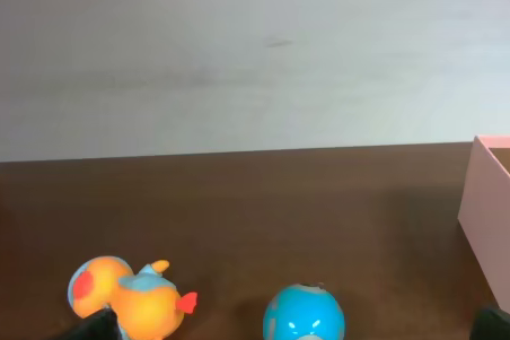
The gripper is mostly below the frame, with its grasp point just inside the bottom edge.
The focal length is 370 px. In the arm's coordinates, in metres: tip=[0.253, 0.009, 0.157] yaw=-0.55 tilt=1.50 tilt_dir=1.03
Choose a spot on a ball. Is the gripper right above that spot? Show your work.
Ball: at (302, 315)
Going straight down, the gripper lands: below the picture
Gap right in the picture ~ -0.003 m
Gap up in the picture ~ 0.106 m
Picture right, in the arm's axes = (cos(yaw), sin(yaw)) = (cos(-0.55), sin(-0.55)) = (0.853, -0.523)
Picture up, in the arm's axes = (-sin(yaw), cos(yaw)) = (0.523, 0.853)
Move = gap right * picture right + gap up * picture up = -0.003 * (0.853, -0.523) + 0.106 * (0.523, 0.853) = (0.053, 0.092) m
New position = tip + move = (0.253, 0.009) + (0.053, 0.092) = (0.306, 0.101) m
Length of the move = sqrt(0.053**2 + 0.092**2) = 0.106 m
Lined up (within 0.02 m)? 0.106 >= 0.02, so no
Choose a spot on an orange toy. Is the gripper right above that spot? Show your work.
Orange toy: at (142, 297)
Going straight down, the gripper lands: below the picture
Gap right in the picture ~ -0.122 m
Gap up in the picture ~ 0.133 m
Picture right, in the arm's axes = (cos(yaw), sin(yaw)) = (cos(-0.55), sin(-0.55)) = (0.853, -0.523)
Picture up, in the arm's axes = (-sin(yaw), cos(yaw)) = (0.523, 0.853)
Move = gap right * picture right + gap up * picture up = -0.122 * (0.853, -0.523) + 0.133 * (0.523, 0.853) = (-0.035, 0.177) m
New position = tip + move = (0.253, 0.009) + (-0.035, 0.177) = (0.218, 0.186) m
Length of the move = sqrt((-0.035)**2 + 0.177**2) = 0.180 m
Lined up (within 0.02 m)? 0.180 >= 0.02, so no
